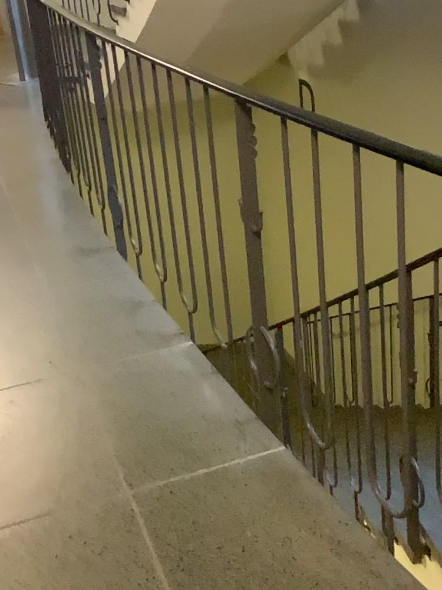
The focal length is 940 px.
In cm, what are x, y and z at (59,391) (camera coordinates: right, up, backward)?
(-48, -28, -281)

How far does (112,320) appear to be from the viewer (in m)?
3.22

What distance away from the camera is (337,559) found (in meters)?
2.04

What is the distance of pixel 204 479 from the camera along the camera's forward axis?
235 cm

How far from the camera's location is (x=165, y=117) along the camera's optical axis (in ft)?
9.45

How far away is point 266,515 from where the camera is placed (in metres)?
2.21

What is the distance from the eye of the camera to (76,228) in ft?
13.4

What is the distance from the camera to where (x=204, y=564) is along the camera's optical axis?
207 cm

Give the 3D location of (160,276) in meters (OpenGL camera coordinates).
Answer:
(-0.20, 0.06, -3.16)

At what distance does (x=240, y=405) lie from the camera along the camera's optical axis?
2.69m

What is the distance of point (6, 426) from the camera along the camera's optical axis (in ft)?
8.70
